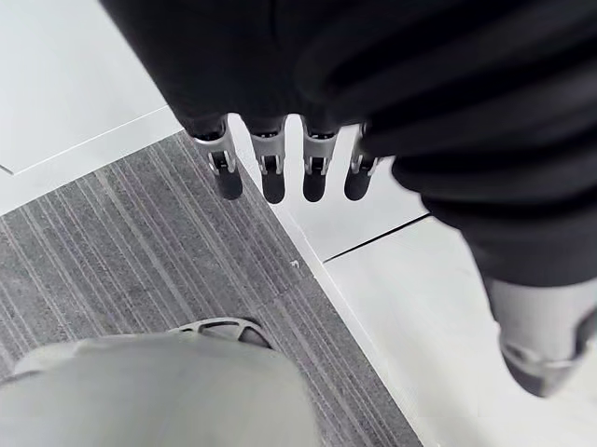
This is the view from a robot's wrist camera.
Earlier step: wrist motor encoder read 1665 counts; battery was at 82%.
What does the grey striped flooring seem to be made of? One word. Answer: Carpet
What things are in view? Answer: Robotic hand, striped carpet, white panels, blurry pale object
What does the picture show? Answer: A black robotic hand with grey-tipped fingers hangs over a grey striped carpet and white panels, with a blurry pale object at the bottom.
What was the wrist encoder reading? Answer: 1665 counts
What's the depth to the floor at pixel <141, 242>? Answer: 57.6 cm
